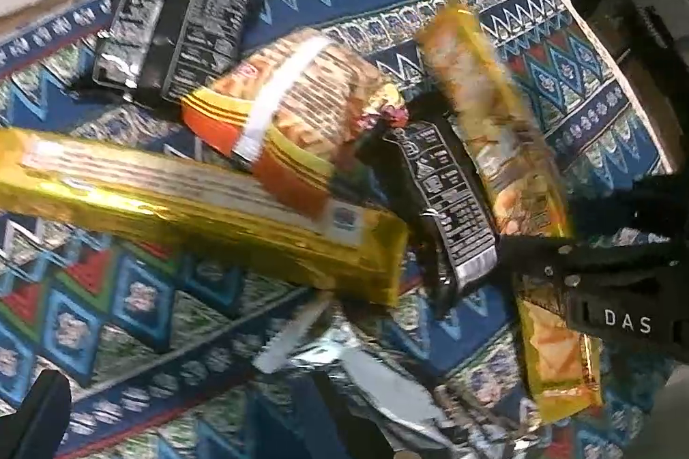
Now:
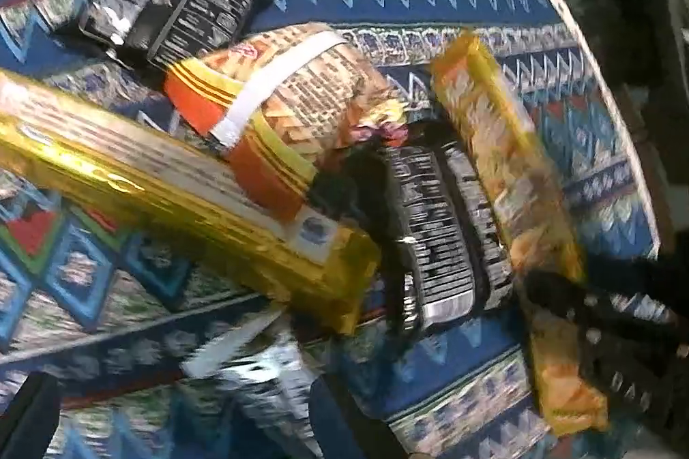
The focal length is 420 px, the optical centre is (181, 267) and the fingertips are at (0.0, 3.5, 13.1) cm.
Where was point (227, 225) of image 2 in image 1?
[266, 230]
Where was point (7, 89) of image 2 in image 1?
[42, 147]
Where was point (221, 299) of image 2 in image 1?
[274, 298]
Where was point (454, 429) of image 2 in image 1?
[509, 374]
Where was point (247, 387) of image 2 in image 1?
[316, 369]
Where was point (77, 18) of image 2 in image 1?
[89, 70]
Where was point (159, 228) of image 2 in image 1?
[207, 246]
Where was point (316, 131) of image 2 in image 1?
[325, 131]
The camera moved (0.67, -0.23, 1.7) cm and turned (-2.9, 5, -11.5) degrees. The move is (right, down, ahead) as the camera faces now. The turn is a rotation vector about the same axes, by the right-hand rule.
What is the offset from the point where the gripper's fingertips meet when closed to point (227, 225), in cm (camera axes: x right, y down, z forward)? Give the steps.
Same point in image 1: (266, 230)
Lens distortion: too large to triangulate
Estimated depth: about 15.4 cm
Right of the camera = (x - centre x) * depth / focal length = (227 - 181) * 15.4 / 420 = 1.7 cm
Down from the camera = (y - centre y) * depth / focal length = (225 - 267) * 15.4 / 420 = -1.5 cm
From the fingertips = (right, down, depth) - fingertips = (1.7, -1.5, 15.4) - (0.0, 3.5, 13.1) = (1.7, -5.0, 2.3) cm
Between the fingers? no
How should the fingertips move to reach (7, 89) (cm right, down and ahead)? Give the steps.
Same point in image 1: (42, 147)
Lens distortion: too large to triangulate
Estimated depth: about 15.3 cm
Right of the camera: about -7.3 cm
Down from the camera: about -7.5 cm
From the fingertips = (right, down, depth) - fingertips = (-7.3, -7.5, 15.3) - (0.0, 3.5, 13.1) = (-7.3, -11.0, 2.2) cm
Between the fingers? no
